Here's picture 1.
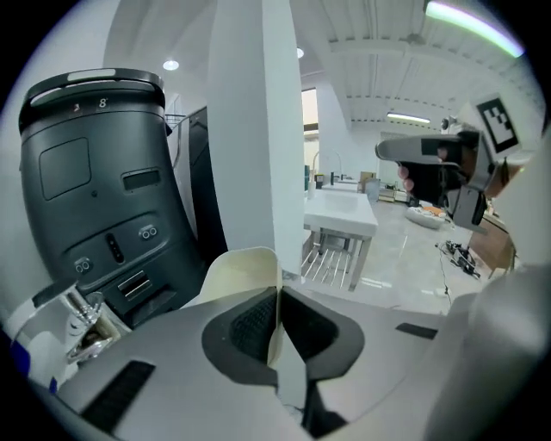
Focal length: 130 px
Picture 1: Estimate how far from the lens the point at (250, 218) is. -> 14.2 inches
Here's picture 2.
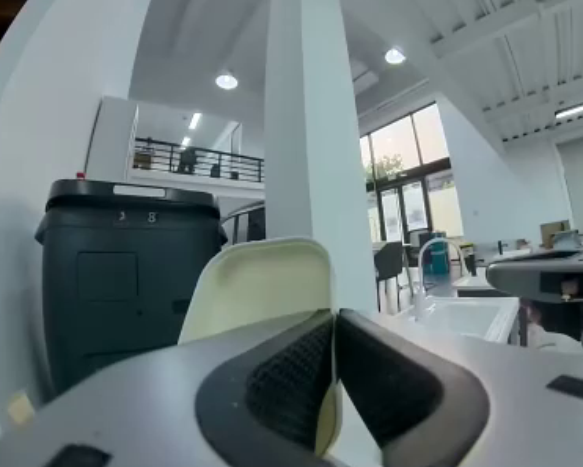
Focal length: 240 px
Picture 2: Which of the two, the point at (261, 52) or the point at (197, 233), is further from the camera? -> The point at (261, 52)
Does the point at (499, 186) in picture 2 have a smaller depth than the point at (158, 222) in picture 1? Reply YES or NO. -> NO
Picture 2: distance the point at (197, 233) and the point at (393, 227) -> 216.0 inches
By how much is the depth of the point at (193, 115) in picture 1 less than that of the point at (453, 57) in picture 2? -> 36.8 inches
